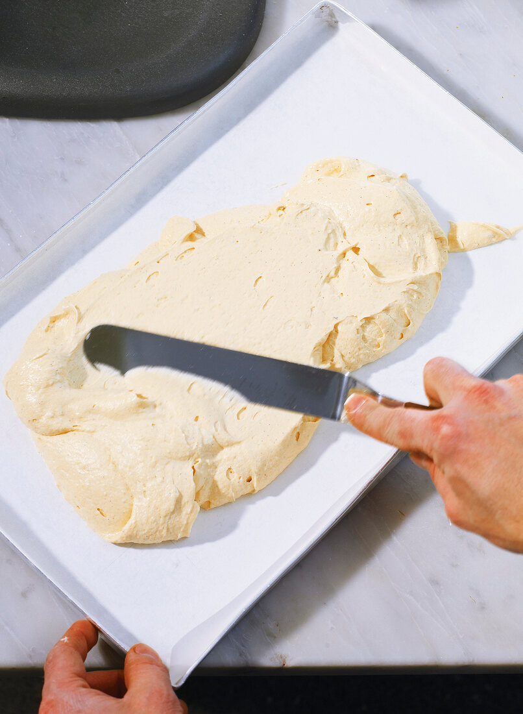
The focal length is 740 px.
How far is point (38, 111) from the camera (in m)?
0.678
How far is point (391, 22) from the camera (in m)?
0.716
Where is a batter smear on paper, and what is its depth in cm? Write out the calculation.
Pixel: (241, 301)
Opposite edges: (55, 476), (415, 194)
Size in the image = √((415 − 55)² + (476 − 194)²) = 457 px
Real size ≈ 35.3 cm
Distance = focal length × real size / size in the image = 740 × 35.3 / 457 = 57.2 cm
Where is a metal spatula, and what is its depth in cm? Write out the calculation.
Pixel: (235, 370)
Opposite edges: (86, 339), (435, 407)
Size in the image = √((435 − 86)² + (407 − 339)²) = 356 px
Real size ≈ 25.9 cm
Distance = focal length × real size / size in the image = 740 × 25.9 / 356 = 53.8 cm
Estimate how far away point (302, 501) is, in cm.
56.5
